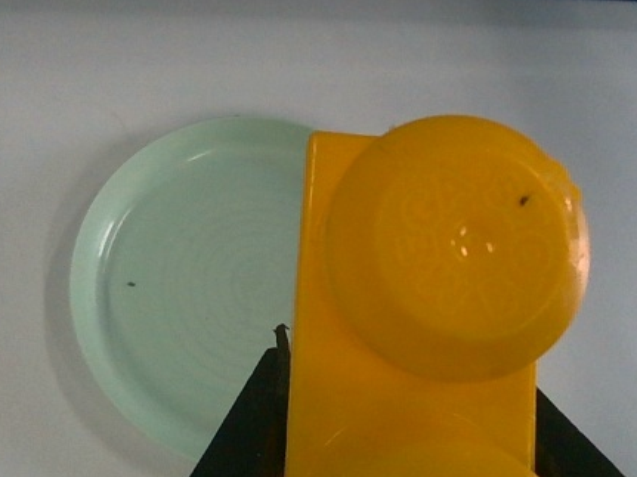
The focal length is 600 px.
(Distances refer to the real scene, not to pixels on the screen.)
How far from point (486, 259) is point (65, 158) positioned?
291mm

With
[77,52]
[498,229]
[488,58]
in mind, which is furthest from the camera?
[488,58]

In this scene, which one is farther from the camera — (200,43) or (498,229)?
(200,43)

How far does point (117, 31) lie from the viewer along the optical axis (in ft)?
1.14

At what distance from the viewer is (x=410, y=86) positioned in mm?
385

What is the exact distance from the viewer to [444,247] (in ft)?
0.20

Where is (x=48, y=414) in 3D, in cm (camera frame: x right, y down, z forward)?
(-11.7, 7.7, 25.9)

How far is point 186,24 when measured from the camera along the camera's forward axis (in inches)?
14.22

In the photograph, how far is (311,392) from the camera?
0.228 ft

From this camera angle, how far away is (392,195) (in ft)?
0.20

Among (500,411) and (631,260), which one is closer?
(500,411)

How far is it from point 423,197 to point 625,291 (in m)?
0.35

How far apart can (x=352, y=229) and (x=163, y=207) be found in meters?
0.26

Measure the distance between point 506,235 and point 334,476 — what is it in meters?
0.03

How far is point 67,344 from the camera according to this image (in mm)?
271

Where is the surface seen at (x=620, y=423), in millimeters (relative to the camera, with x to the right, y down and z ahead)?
(168, 103, 329)

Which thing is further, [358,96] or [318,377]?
[358,96]

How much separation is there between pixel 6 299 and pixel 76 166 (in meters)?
0.07

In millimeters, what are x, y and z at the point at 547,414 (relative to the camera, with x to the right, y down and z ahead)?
(30, 23, 79)

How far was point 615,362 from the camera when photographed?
1.127 feet

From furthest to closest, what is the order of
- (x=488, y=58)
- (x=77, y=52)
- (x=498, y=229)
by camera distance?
1. (x=488, y=58)
2. (x=77, y=52)
3. (x=498, y=229)

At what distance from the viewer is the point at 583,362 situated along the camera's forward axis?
0.34 m

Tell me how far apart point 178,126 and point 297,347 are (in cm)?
27.9
